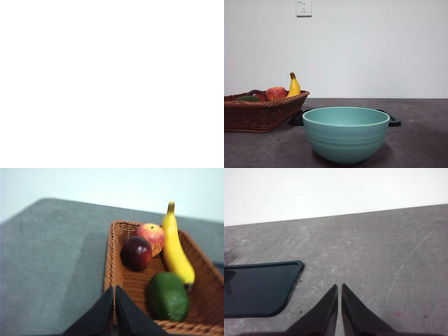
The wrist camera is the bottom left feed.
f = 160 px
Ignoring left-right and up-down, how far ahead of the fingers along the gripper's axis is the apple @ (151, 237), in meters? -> 0.222 m along the approach axis.
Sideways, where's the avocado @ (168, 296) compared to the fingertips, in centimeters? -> I'd say 7.3 cm to the right.
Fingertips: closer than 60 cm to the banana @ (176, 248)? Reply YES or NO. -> YES
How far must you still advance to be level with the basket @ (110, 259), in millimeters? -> 136 mm along the approach axis.
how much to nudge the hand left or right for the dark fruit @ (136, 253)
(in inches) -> 1.6 in to the right, more or less.
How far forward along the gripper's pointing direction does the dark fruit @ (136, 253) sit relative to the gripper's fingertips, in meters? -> The dark fruit @ (136, 253) is 0.174 m ahead.
